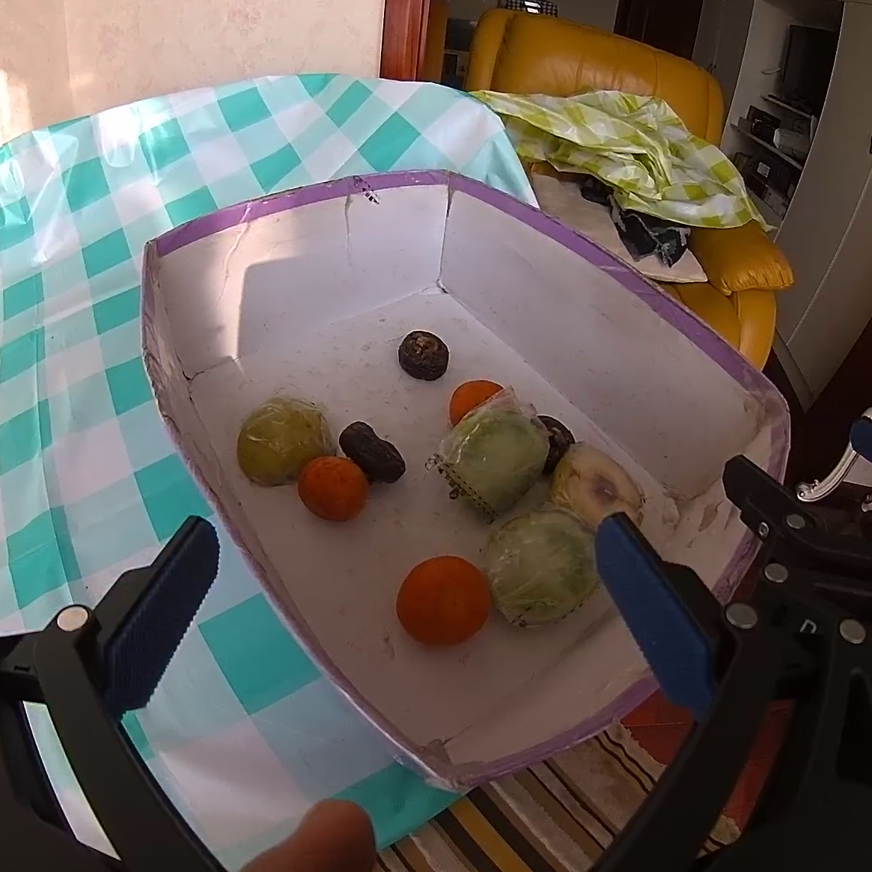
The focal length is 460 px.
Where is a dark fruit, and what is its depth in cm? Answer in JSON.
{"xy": [374, 454], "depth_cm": 25.4}
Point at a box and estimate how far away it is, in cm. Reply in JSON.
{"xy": [296, 292], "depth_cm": 33.7}
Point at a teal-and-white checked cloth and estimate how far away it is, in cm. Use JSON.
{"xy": [42, 427], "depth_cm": 27.2}
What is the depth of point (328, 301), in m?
0.361
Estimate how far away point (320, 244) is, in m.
0.329
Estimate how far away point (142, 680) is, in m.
0.063
